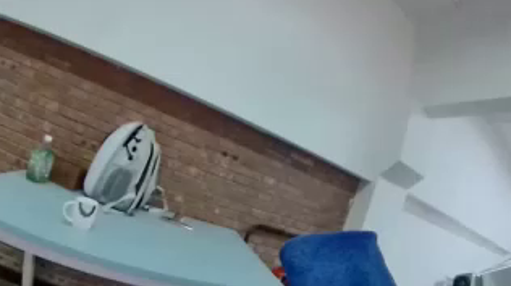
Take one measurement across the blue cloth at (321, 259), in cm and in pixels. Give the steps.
Real span ≈ 7.7 cm
Opposite edges: (280, 252), (388, 271)
Apparent span = sqrt((388 - 280)^2 + (271 - 252)^2) = 110 px
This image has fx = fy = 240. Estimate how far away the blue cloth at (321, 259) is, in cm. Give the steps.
Distance = focal length * real span / apparent span = 240 * 7.7 / 110 = 16.8 cm
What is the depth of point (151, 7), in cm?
108.3
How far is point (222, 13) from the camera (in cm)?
126.8
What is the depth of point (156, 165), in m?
1.134
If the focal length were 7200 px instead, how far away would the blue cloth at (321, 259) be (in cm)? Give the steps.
Distance = focal length * real span / apparent span = 7200 * 7.7 / 110 = 504.0 cm
